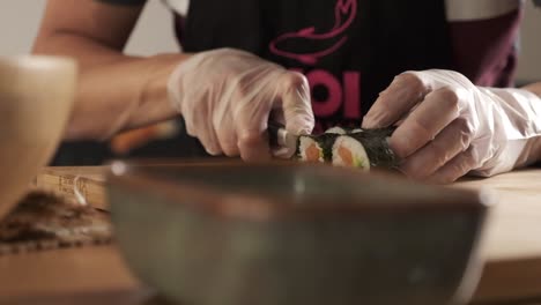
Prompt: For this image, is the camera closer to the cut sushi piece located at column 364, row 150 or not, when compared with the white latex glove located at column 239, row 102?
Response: Yep

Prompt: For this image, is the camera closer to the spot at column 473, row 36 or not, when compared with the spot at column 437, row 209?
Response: Nope

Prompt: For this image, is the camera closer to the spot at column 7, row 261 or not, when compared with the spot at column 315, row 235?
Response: Nope

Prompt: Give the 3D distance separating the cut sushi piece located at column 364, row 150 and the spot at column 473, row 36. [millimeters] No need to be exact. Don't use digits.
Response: Four hundred thirty-nine millimetres

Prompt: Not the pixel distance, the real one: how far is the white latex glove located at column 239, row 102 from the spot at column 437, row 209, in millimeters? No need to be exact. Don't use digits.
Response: Five hundred eighty-three millimetres

